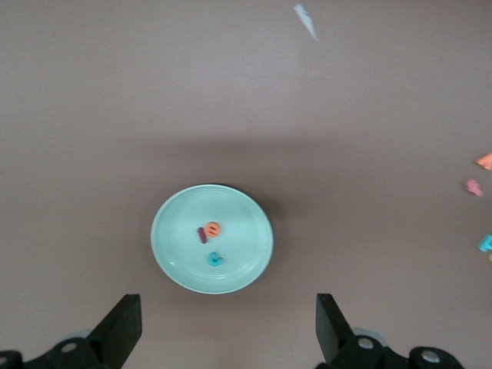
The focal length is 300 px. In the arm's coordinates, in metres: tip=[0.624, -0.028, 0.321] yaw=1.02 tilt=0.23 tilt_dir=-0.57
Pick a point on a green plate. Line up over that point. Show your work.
Green plate: at (173, 254)
Where the gripper would land: (242, 162)
Offset right in the image ≈ -0.121 m
Offset up in the image ≈ -0.153 m
Image right, in the arm's axes = (cos(yaw), sin(yaw)) = (cos(1.02), sin(1.02)) = (0.523, 0.852)
Image up, in the arm's axes = (-sin(yaw), cos(yaw)) = (-0.852, 0.523)
Move = offset right * image right + offset up * image up = -0.121 * (0.523, 0.852) + (-0.153) * (-0.852, 0.523) = (0.067, -0.183) m
New position = tip + move = (0.624, -0.028) + (0.067, -0.183) = (0.691, -0.211) m
Length of the move = sqrt(0.067^2 + (-0.183)^2) = 0.195 m
Lined up before moving (within 0.02 m)? 0.195 >= 0.02, so no
